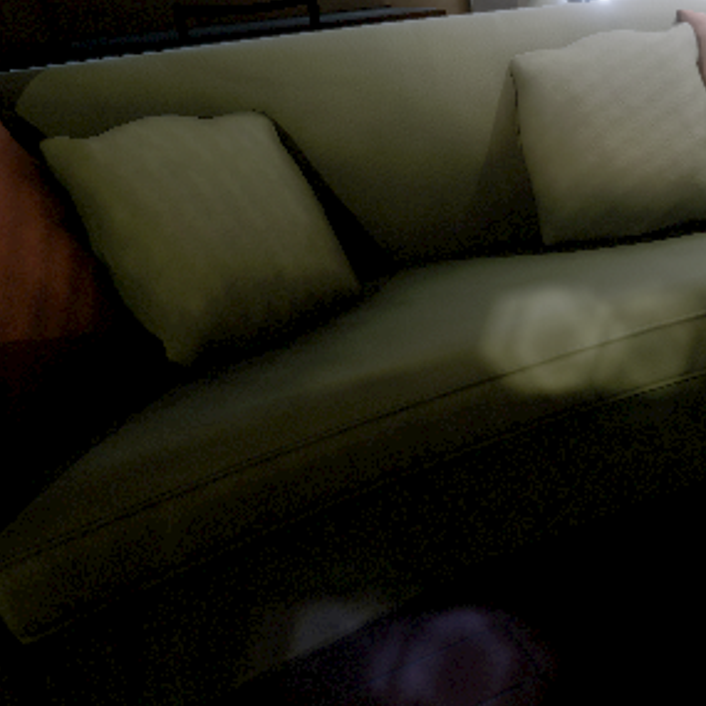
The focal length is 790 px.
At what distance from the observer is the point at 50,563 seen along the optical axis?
3.28ft

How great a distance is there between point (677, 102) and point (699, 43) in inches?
7.9

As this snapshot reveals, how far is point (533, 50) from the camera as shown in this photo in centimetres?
167

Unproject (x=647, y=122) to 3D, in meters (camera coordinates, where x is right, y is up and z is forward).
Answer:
(0.58, 0.45, 1.56)

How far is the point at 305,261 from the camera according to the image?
141 cm

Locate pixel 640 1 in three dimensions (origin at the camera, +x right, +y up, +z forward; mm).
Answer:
(625, 741, 1745)

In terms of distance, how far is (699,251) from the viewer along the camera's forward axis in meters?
1.49

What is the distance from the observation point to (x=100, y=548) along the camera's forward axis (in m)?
1.02

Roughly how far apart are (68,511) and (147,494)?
90 mm

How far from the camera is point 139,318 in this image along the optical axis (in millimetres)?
1305

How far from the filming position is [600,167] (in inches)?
61.8

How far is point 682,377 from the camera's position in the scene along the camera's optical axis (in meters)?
1.33

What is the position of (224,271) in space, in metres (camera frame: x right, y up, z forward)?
(-0.18, 0.11, 1.33)

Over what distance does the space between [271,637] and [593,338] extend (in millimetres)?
699

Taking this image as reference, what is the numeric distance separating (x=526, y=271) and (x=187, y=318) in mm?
628

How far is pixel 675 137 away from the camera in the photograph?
1560 millimetres
